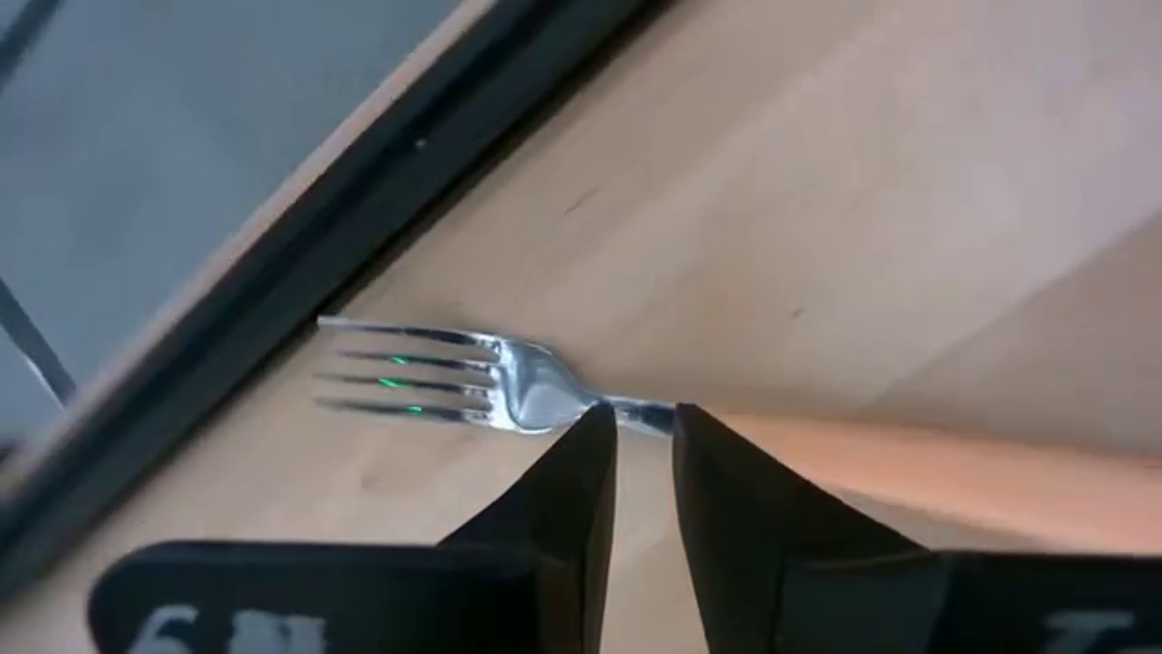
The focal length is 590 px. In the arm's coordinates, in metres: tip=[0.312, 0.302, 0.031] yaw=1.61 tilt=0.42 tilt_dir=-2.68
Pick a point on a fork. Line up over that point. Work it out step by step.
Fork: at (540, 386)
Spot straight below the gripper: (651, 420)
Offset right in the image: about -0.027 m
Offset up in the image: about 0.007 m
Image right, in the arm's axes = (cos(yaw), sin(yaw)) = (cos(1.61), sin(1.61)) = (-0.039, 0.999)
Image up, in the arm's axes = (-sin(yaw), cos(yaw)) = (-0.999, -0.039)
Move = offset right * image right + offset up * image up = -0.027 * (-0.039, 0.999) + 0.007 * (-0.999, -0.039) = (-0.006, -0.027) m
Goal = tip + move = (0.312, 0.302) + (-0.006, -0.027) = (0.306, 0.275) m
Length of the move = sqrt((-0.006)^2 + (-0.027)^2) = 0.028 m
Lined up before moving (within 0.02 m)? 0.028 >= 0.02, so no
